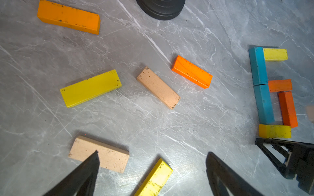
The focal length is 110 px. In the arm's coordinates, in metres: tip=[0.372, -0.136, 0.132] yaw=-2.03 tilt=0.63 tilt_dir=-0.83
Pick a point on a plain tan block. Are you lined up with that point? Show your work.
Plain tan block: at (109, 157)
Going straight down, the gripper lands at: (138, 132)
Gap right in the image ≈ -0.048 m
Gap up in the image ≈ -0.034 m
Image right, in the arm's axes = (cos(yaw), sin(yaw)) = (cos(-2.03), sin(-2.03)) = (-0.443, -0.896)
Image up, in the arm's axes = (-sin(yaw), cos(yaw)) = (0.896, -0.443)
Move = gap right × image right + gap up × image up = -0.048 × (-0.443, -0.896) + (-0.034) × (0.896, -0.443) = (-0.009, 0.058) m
New position = tip + move = (0.372, -0.136) + (-0.009, 0.058) = (0.363, -0.078) m
Length of the move = √((-0.009)² + 0.058²) = 0.059 m
Lined up (within 0.02 m)? 0.059 ≥ 0.02, so no
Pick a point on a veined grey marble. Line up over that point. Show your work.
Veined grey marble: at (221, 119)
Going straight down, the gripper lands at: (138, 132)
Gap right in the image ≈ 0.191 m
Gap up in the image ≈ 0.018 m
Image right, in the arm's axes = (cos(yaw), sin(yaw)) = (cos(-2.03), sin(-2.03)) = (-0.443, -0.896)
Image up, in the arm's axes = (-sin(yaw), cos(yaw)) = (0.896, -0.443)
Move = gap right × image right + gap up × image up = 0.191 × (-0.443, -0.896) + 0.018 × (0.896, -0.443) = (-0.068, -0.179) m
New position = tip + move = (0.372, -0.136) + (-0.068, -0.179) = (0.304, -0.315) m
Length of the move = √((-0.068)² + (-0.179)²) = 0.191 m
Already lined up (within 0.02 m)? 0.191 ≥ 0.02, so no
